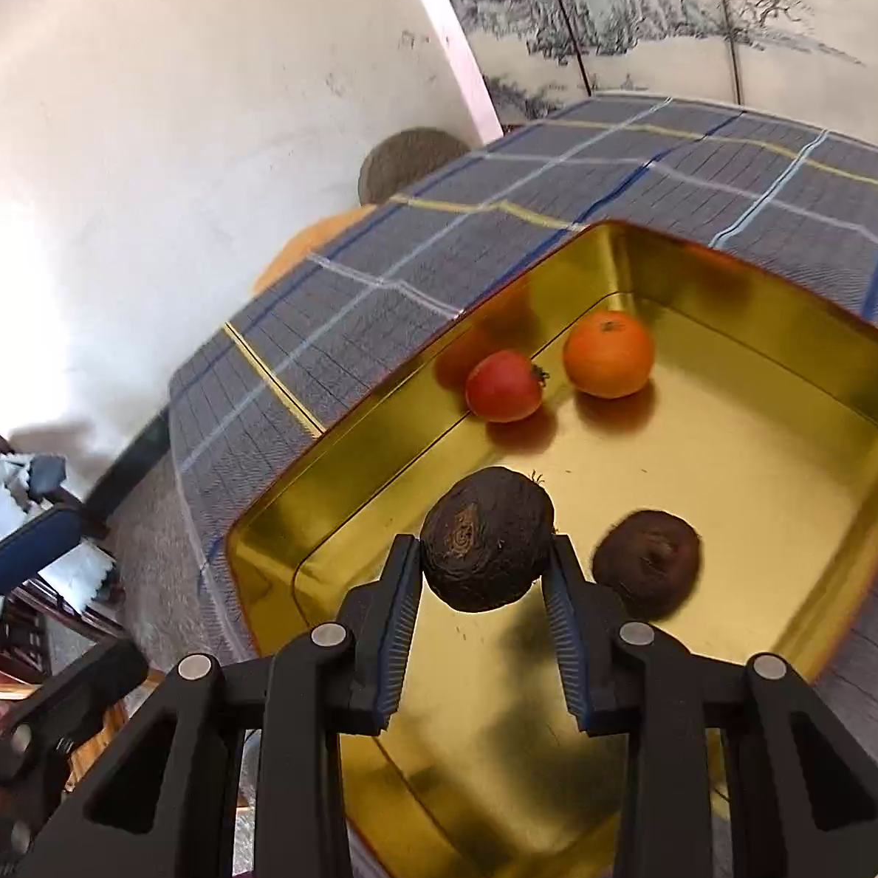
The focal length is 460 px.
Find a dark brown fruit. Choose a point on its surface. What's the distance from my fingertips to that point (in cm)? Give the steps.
Where the fingertips would meet: pixel (484, 559), depth ≈ 12.9 cm
Dark brown fruit: pixel (489, 532), depth ≈ 10.7 cm
Forward = object depth − fingertip depth = 10.7 − 12.9 = -2.2 cm
Right of the fingertips ≈ 0.1 cm
Down from the fingertips ≈ -1.3 cm
Distance = √(forward² + right² + down²) = √((-2.2)² + 0.1² + (-1.3)²) = 2.6 cm
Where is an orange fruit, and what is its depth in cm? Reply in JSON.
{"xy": [608, 356], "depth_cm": 17.9}
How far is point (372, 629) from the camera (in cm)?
7.8
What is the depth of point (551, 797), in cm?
11.5
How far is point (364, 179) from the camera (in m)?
1.377
